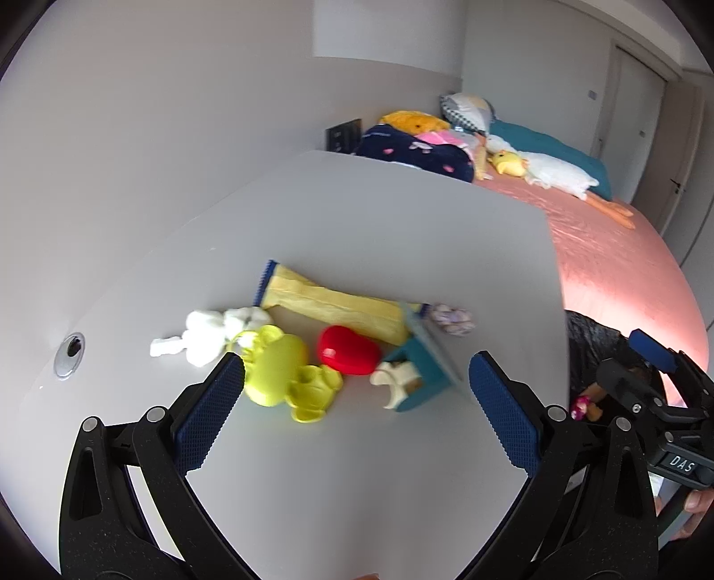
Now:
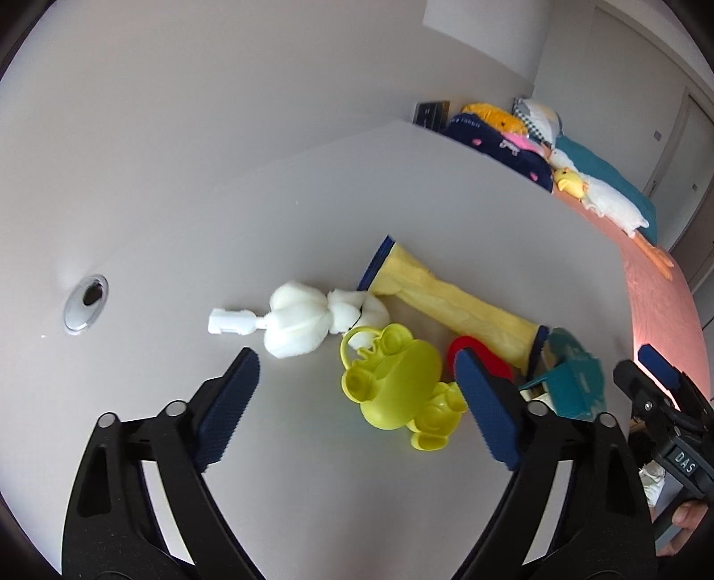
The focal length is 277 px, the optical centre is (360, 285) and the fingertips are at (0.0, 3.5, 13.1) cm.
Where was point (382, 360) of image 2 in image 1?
[261, 354]
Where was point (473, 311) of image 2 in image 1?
[339, 304]
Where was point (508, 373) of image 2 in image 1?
[379, 350]
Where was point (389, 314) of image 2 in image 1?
[272, 320]
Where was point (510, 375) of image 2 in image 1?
[381, 352]
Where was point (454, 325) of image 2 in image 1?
[325, 319]
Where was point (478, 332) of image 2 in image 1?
[347, 320]
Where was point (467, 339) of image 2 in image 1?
[335, 328]
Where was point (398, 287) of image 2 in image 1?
[277, 298]
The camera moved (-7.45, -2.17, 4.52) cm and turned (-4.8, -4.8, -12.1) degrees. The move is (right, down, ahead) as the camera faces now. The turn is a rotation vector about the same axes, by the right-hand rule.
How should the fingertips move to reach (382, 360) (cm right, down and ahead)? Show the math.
Same point in image 1: (261, 354)
Lens distortion: too large to triangulate
Estimated depth: about 14.1 cm
Right of the camera: about 1.2 cm
Down from the camera: about 4.0 cm
From the fingertips = (right, down, depth) - fingertips = (1.2, 4.0, 14.1) - (0.0, 3.5, 13.1) = (1.2, 0.5, 1.0) cm
Between the fingers? maybe
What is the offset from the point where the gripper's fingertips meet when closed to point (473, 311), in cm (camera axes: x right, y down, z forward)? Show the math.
Same point in image 1: (339, 304)
Lens distortion: small
Without the rotation = (339, 304) rotated by (4.8, 4.8, 12.1) degrees = (361, 279)
Shift in x = 361 - 473 = -112 px
Pixels from centre = 361 - 360 = 1 px
Depth = (focal length * move right - pixels from centre * move ahead) / shift = (277 * (-7.45) - 1 * 4.52) / (-112) = (-2063.65 - 4.52) / (-112) = -2068.17 / (-112) = 18.5 cm
Right of the camera: about 8.1 cm
Down from the camera: about 1.9 cm
From the fingertips = (right, down, depth) - fingertips = (8.1, 1.9, 18.5) - (0.0, 3.5, 13.1) = (8.1, -1.6, 5.4) cm
Between the fingers? no
